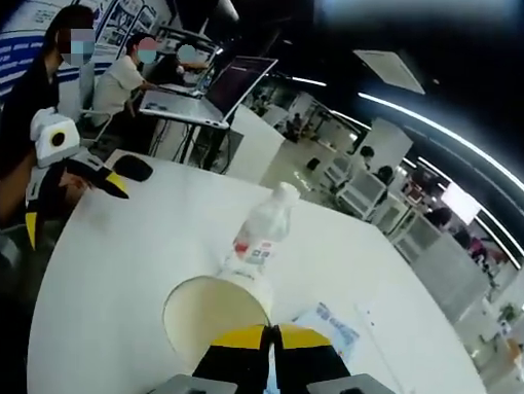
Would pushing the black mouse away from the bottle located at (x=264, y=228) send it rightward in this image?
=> No.
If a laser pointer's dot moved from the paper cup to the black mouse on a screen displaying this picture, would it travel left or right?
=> Left.
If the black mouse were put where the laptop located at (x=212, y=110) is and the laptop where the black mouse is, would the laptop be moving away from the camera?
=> No.
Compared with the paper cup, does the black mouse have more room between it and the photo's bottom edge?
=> Yes.
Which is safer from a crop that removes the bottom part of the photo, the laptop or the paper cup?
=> The laptop.
